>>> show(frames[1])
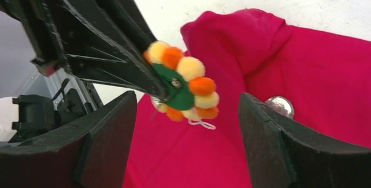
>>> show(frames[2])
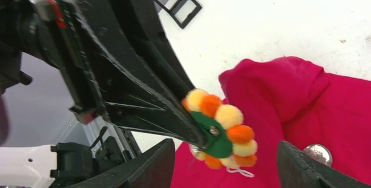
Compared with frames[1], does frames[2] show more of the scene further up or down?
Up
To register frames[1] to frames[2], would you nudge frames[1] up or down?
Down
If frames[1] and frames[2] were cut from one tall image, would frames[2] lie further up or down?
Up
